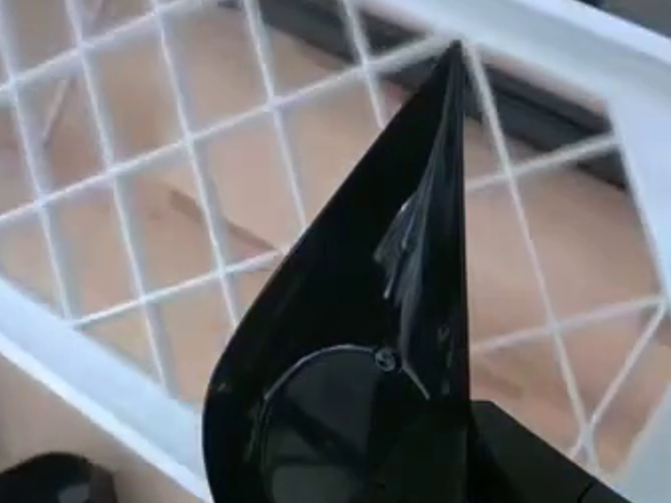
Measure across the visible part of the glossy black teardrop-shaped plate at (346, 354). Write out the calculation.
Actual size ≈ 3.8 cm
Edge pixels: (290, 254), (468, 390)
Size in the image = √((468 - 290)² + (390 - 254)²) = 224 px
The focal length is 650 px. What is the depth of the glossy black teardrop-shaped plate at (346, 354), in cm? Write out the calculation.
Depth = focal length × actual size / size in the image = 650 × 3.8 / 224 = 11.0 cm
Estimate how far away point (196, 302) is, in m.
0.35
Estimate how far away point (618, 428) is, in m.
0.29
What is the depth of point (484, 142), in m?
0.30
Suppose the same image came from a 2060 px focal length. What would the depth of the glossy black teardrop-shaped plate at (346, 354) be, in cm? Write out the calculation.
Depth = focal length × actual size / size in the image = 2060 × 3.8 / 224 = 34.9 cm
